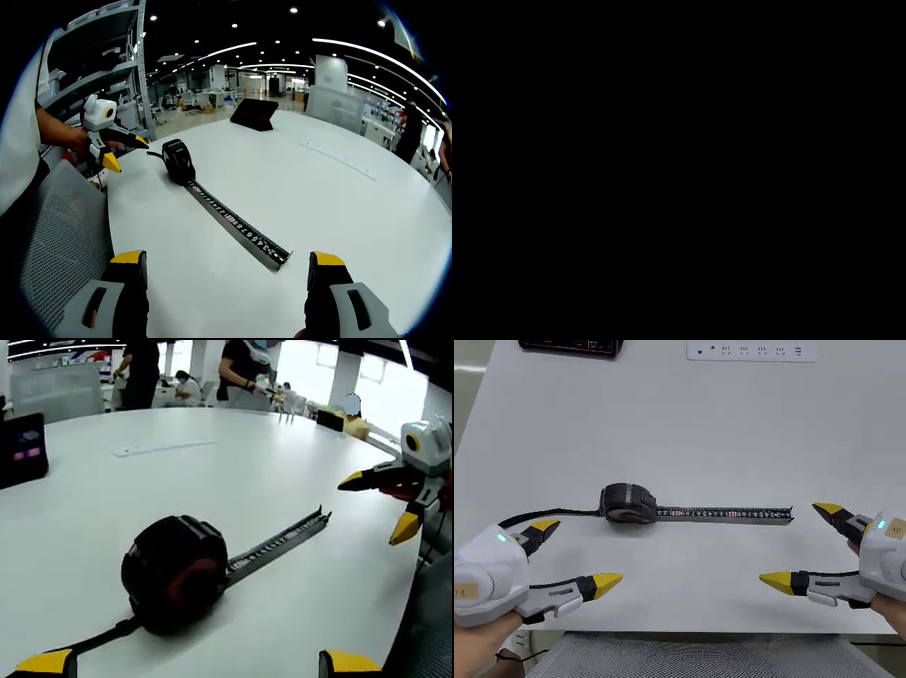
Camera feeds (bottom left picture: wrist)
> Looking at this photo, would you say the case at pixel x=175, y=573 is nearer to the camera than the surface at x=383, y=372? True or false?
True
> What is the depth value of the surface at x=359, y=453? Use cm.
114.0
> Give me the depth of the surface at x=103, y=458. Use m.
0.501
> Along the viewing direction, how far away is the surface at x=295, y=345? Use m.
5.213
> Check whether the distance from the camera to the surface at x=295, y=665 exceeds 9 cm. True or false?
True
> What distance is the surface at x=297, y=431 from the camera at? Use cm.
121.3
